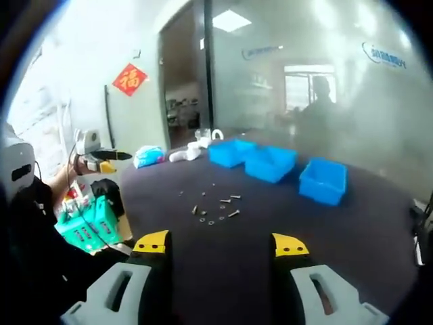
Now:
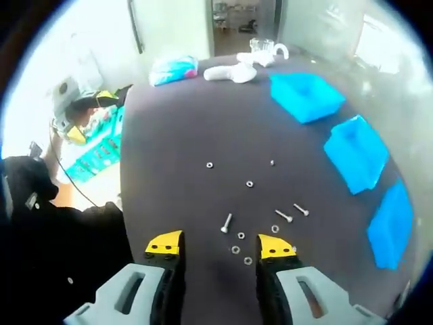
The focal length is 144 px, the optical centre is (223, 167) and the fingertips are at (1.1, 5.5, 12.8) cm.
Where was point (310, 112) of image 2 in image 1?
[235, 160]
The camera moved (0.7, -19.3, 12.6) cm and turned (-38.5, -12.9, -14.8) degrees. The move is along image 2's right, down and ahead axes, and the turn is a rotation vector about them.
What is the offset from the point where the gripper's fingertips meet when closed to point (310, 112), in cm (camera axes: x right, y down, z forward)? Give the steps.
In image 1: (235, 160)
Lens distortion: too large to triangulate
Depth ≈ 23.0 cm
Right of the camera ≈ 16.9 cm
Down from the camera ≈ -10.6 cm
From the fingertips = (right, down, depth) − fingertips = (16.9, -10.6, 23.0) − (1.1, 5.5, 12.8) = (15.8, -16.1, 10.2) cm
Between the fingers? no
